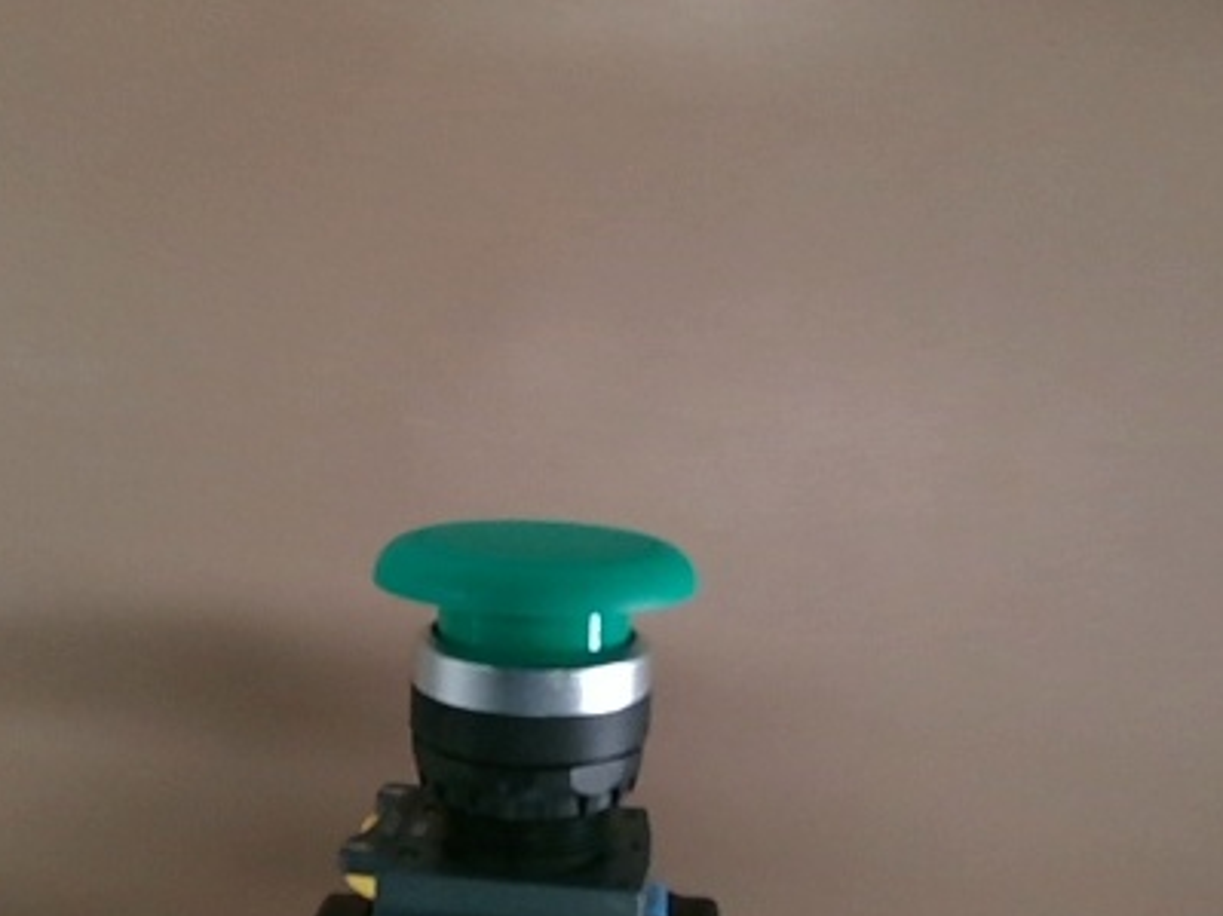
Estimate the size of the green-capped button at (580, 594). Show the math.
Actual size ≈ 3.8 cm
Opposite edges: (400, 594), (691, 594)
Size in the image = 691 − 400 = 291 px
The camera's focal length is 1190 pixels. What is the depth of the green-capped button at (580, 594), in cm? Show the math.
Depth = focal length × actual size / size in the image = 1190 × 3.8 / 291 = 15.5 cm
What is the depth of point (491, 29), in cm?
43.7
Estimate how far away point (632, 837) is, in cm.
15.8
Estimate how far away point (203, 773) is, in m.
0.438
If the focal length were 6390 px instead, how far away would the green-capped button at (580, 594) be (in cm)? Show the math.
Depth = focal length × actual size / size in the image = 6390 × 3.8 / 291 = 83.4 cm
